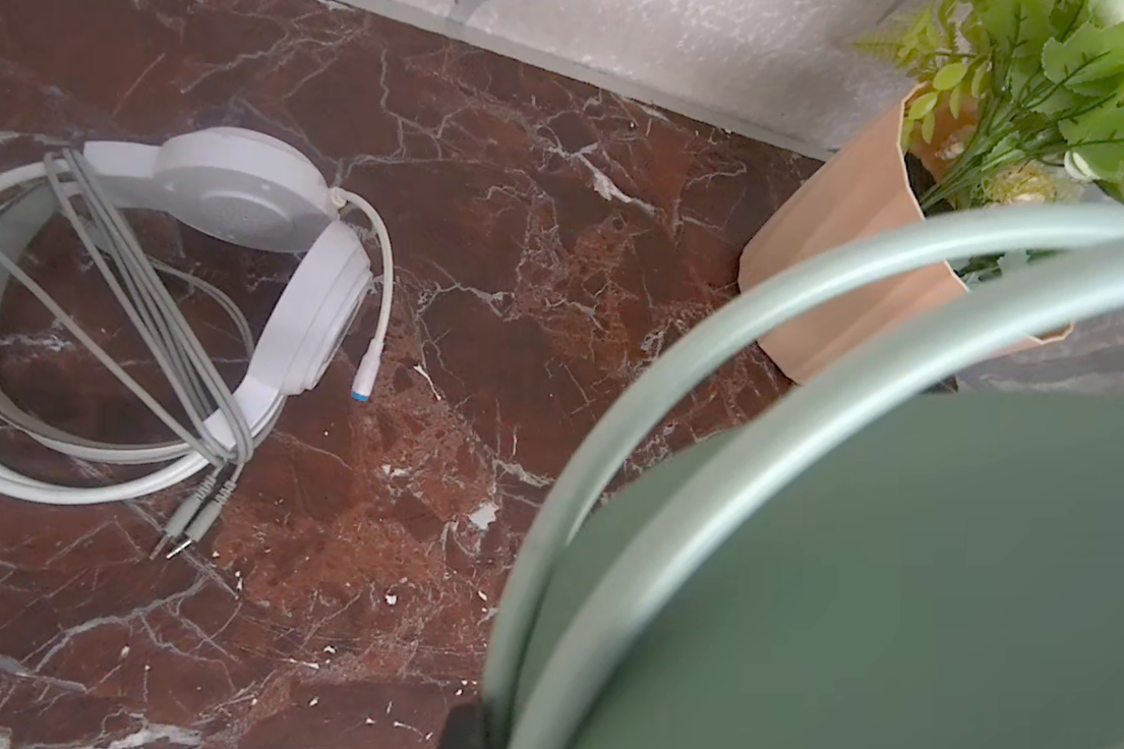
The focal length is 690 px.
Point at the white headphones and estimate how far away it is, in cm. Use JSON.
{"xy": [229, 180], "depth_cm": 35.3}
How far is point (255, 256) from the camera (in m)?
0.44
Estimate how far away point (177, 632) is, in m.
0.35
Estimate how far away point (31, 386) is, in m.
0.36
